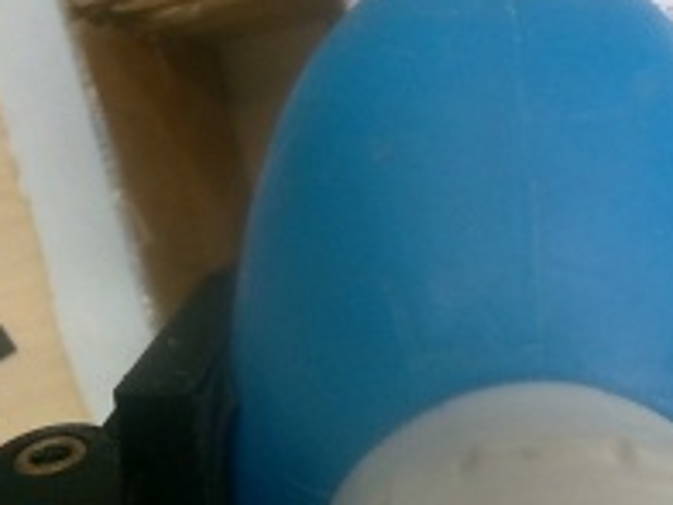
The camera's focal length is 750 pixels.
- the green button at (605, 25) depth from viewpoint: not in view
